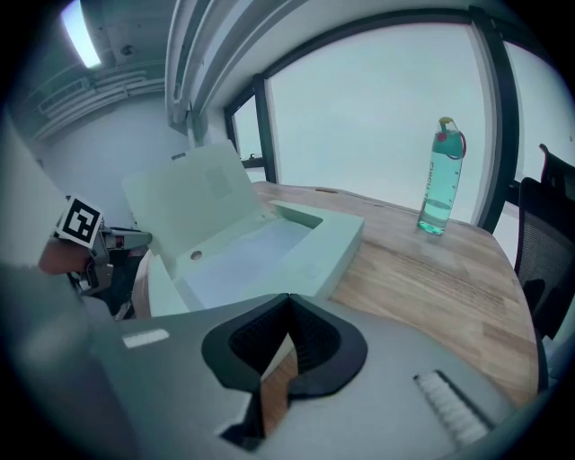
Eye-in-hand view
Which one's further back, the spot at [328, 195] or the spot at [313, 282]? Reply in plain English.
I'd go with the spot at [328, 195].
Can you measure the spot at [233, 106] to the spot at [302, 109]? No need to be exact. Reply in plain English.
I get 46 inches.
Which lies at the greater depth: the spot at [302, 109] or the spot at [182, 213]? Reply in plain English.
That's the spot at [302, 109].
